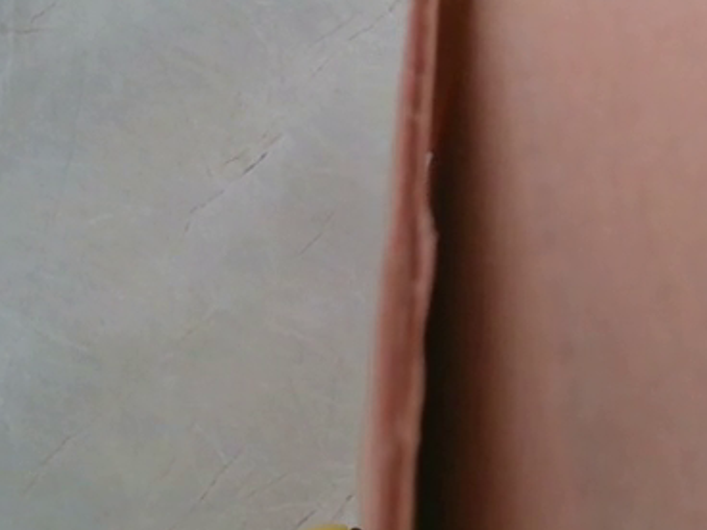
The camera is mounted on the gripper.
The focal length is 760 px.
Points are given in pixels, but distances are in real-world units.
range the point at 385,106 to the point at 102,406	4.6 inches
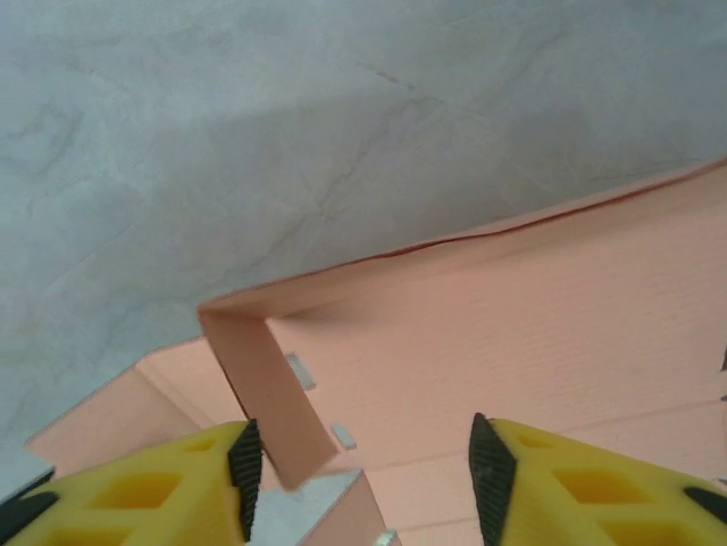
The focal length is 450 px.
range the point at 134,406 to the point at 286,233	4.4 inches
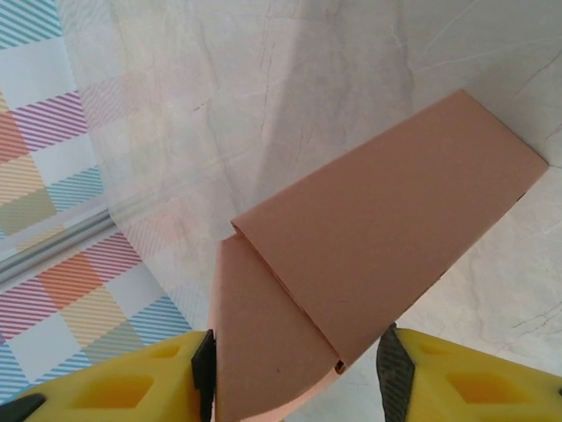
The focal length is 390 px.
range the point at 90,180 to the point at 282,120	23.9 inches
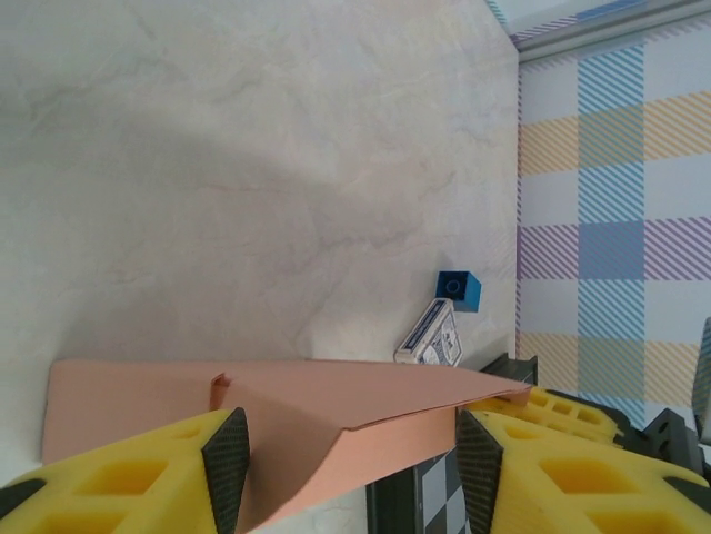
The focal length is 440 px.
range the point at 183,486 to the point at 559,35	32.4 inches
